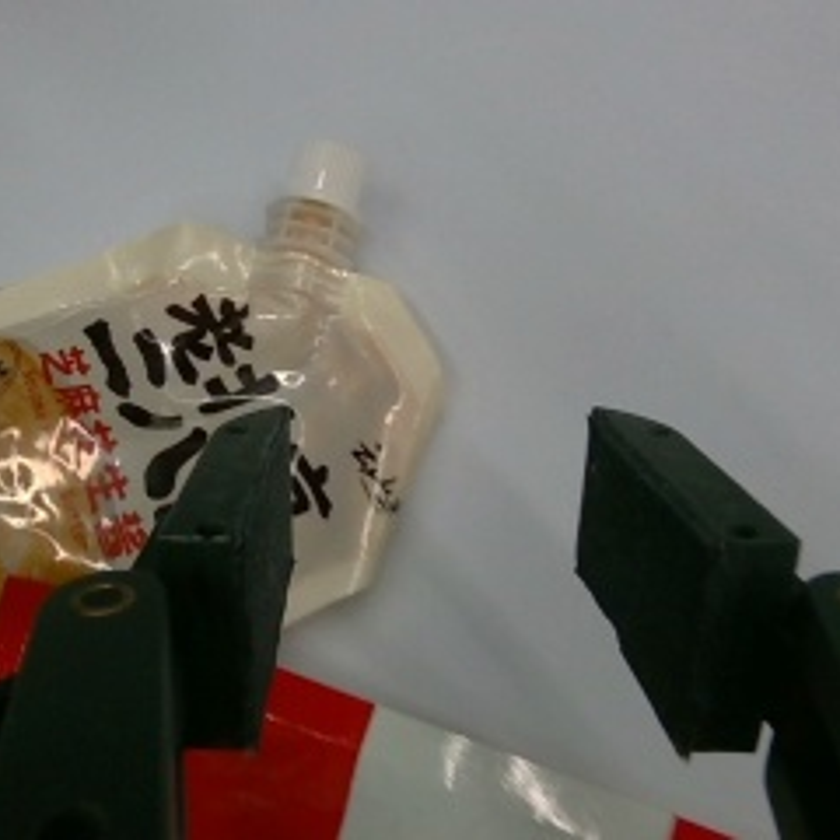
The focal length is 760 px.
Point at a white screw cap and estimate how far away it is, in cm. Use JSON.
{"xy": [327, 180], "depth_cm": 16.8}
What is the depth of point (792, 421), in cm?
17.4
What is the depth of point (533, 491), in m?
0.163
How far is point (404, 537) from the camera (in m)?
0.156
